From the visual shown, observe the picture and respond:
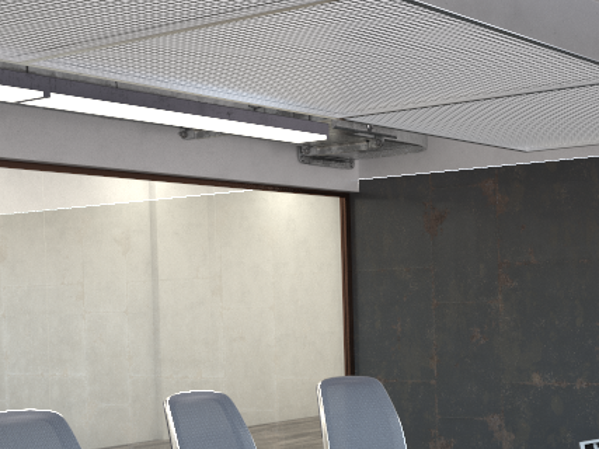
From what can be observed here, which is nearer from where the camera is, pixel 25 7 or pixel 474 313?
pixel 25 7

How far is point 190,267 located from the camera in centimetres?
881

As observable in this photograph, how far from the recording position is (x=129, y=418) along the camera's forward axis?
8.26 meters

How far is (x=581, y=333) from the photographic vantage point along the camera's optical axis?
8.94 metres

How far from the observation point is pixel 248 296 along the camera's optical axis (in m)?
9.27

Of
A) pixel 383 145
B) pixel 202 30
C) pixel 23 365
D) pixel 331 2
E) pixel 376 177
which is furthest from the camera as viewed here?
pixel 376 177

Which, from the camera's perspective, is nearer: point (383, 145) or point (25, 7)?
point (25, 7)

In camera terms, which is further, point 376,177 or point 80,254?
point 376,177

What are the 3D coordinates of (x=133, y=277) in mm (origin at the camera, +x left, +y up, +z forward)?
(1099, -355, 8382)

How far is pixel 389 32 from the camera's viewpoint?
3.68 meters

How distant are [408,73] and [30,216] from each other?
158 inches

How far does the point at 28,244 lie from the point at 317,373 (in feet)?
9.80

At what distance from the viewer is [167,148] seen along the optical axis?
28.0ft

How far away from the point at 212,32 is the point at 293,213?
6136mm

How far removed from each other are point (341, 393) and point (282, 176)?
3624 millimetres

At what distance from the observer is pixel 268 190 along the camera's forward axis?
9.49 m

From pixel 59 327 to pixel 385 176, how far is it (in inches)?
130

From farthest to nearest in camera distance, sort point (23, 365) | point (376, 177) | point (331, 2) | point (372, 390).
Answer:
point (376, 177), point (23, 365), point (372, 390), point (331, 2)

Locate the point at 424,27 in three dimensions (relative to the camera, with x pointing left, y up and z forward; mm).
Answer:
(-360, 562, 3609)

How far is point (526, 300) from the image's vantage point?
9.24m

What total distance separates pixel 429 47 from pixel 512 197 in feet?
18.4

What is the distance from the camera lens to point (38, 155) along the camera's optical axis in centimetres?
768

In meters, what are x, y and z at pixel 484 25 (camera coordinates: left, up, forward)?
(-0.52, 0.55, 3.51)
